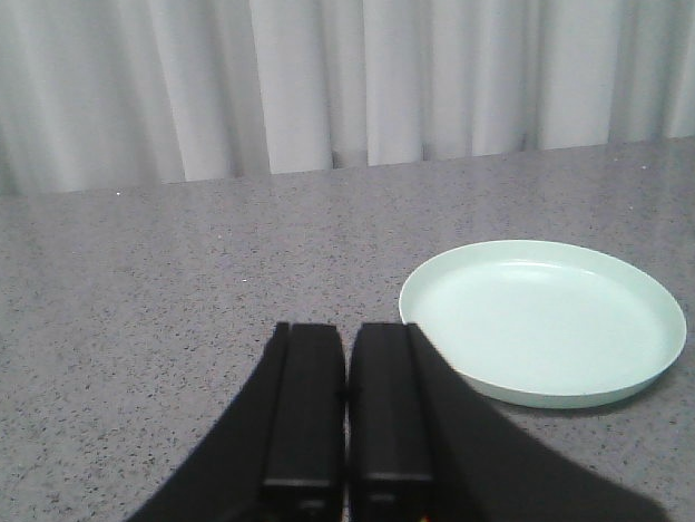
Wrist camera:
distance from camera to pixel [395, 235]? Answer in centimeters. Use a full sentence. From the viewpoint of this photo, pixel [395, 235] is 53.5 cm away.
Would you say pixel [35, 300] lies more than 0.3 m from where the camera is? yes
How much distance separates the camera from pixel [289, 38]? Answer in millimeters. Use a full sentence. Pixel [289, 38] has a depth from the camera of 650 mm.
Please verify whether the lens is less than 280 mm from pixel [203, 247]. no
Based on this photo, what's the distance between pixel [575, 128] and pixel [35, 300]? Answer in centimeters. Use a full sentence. Pixel [35, 300] lies at a distance from pixel [575, 128] of about 65.5 cm.
